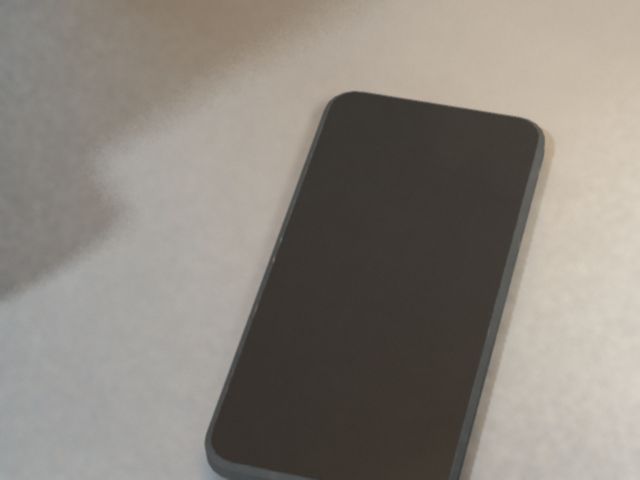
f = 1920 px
Q1. What's the spatial distance between the phone @ (380, 296) and the surface at (270, 67) in cm? Use a full sentence.
A1. The actual distance between the phone @ (380, 296) and the surface at (270, 67) is close to 10.9 centimeters.

Q2. how far the surface at (362, 202) from the surface at (112, 166)
Give it in cm. Use a full sentence.
A2. The direct distance between the surface at (362, 202) and the surface at (112, 166) works out to 8.4 centimeters.

Q3. Compute the depth of the surface at (112, 166) in camera coordinates. Give it in cm. Use a full sentence.
A3. The surface at (112, 166) has a depth from the camera of 60.8 centimeters.

Q4. Distance from camera to the phone @ (380, 296): does it exceed 27 centimeters?
A4. yes

Q5. How far is the surface at (381, 372) from me, looking through this camera in cm? Use a full sentence.
A5. The distance from the camera to the surface at (381, 372) is 54.2 centimeters.

Q6. Let me know the depth of the surface at (616, 274). Give it in cm. Use a full sentence.
A6. Measured from the camera, the surface at (616, 274) is 57.1 centimeters away.

